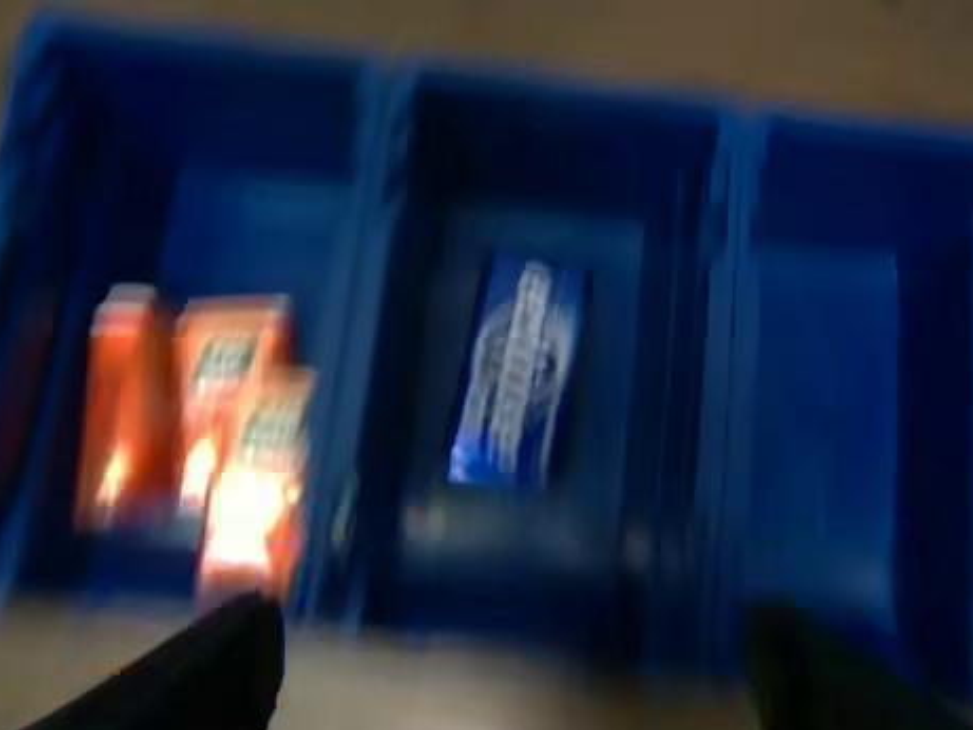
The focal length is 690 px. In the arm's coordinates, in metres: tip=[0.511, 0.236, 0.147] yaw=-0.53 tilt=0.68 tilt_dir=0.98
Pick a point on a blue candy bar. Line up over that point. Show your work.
Blue candy bar: pixel (522, 368)
Where the gripper would land: (504, 545)
Offset right in the picture ≈ 0.004 m
Offset up in the picture ≈ 0.060 m
Picture right, in the arm's axes = (cos(yaw), sin(yaw)) = (cos(-0.53), sin(-0.53)) = (0.863, -0.506)
Picture up, in the arm's axes = (-sin(yaw), cos(yaw)) = (0.506, 0.863)
Move = offset right × picture right + offset up × picture up = 0.004 × (0.863, -0.506) + 0.060 × (0.506, 0.863) = (0.034, 0.050) m
New position = tip + move = (0.511, 0.236) + (0.034, 0.050) = (0.545, 0.286) m
Length of the move = √(0.034² + 0.050²) = 0.060 m
Lined up before the move (within 0.02 m)? 0.060 ≥ 0.02, so no
